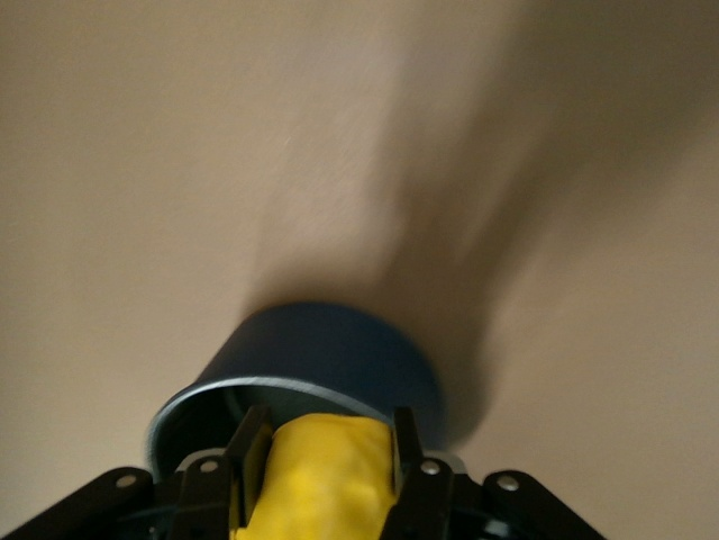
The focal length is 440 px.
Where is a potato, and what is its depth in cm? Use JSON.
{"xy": [319, 478], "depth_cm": 12.2}
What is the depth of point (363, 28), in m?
0.204
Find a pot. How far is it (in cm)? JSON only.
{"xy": [327, 354], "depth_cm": 22.1}
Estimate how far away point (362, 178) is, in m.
0.235
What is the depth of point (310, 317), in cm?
25.2
